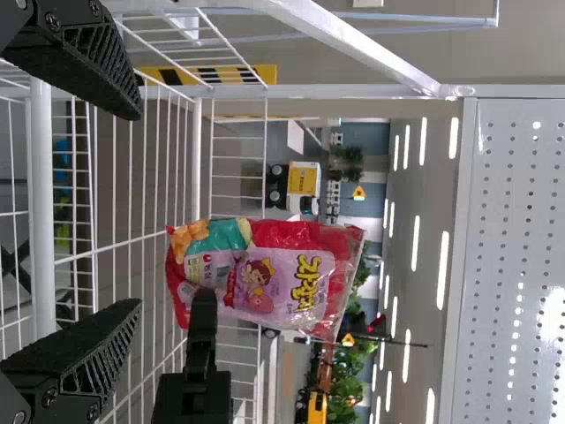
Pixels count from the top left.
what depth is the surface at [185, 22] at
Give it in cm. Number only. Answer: 128.0
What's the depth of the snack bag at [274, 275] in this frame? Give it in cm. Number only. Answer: 36.3
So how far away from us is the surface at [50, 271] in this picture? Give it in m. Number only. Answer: 0.245
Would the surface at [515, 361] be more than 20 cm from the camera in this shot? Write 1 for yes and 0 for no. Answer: 1
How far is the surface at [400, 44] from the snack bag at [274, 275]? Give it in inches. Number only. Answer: 51.5
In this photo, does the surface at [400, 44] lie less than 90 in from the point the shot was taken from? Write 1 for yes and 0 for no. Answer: 1
